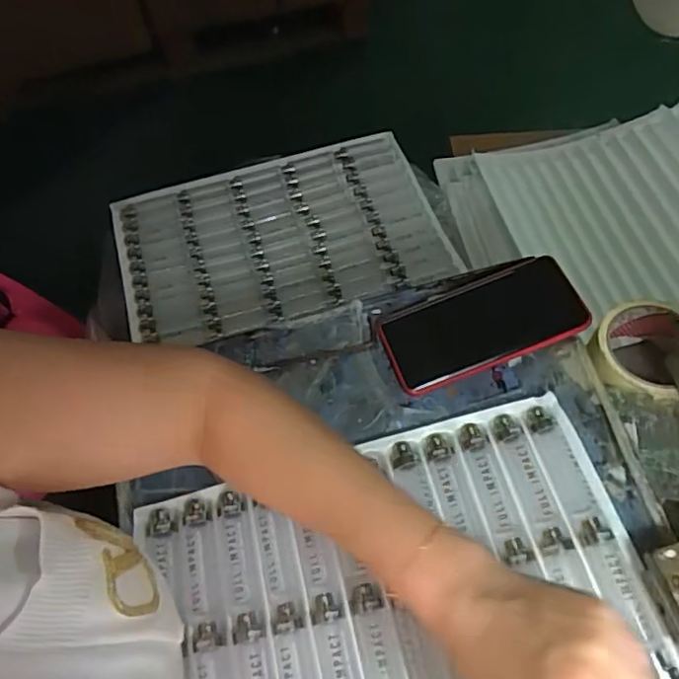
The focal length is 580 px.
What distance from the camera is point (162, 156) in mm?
1803

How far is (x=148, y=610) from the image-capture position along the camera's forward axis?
0.287 meters

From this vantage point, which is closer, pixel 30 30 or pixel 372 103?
pixel 30 30

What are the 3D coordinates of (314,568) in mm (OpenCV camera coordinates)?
(-17, 158, 402)

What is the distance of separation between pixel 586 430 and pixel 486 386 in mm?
82

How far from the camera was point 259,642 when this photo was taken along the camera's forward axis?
38.6 cm

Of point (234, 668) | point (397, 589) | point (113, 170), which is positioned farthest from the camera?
point (113, 170)

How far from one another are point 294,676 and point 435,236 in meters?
0.638

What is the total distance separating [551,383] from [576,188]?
22.80 inches

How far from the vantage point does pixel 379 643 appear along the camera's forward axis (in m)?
0.376

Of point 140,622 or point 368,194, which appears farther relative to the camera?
point 368,194

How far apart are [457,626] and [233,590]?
189 millimetres

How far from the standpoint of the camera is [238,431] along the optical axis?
33.2 cm

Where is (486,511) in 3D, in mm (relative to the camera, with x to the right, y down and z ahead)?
(102, 120, 405)

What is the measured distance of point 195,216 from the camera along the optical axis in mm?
902

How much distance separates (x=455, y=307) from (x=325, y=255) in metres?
0.378

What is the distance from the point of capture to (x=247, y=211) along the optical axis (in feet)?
2.975

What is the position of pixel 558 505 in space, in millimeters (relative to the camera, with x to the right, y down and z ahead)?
(155, 118, 413)

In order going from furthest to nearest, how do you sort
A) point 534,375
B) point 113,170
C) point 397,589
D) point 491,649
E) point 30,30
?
point 113,170, point 30,30, point 534,375, point 397,589, point 491,649

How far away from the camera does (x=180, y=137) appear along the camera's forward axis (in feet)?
6.124

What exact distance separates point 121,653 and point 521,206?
2.827ft

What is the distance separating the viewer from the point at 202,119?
1.877 meters
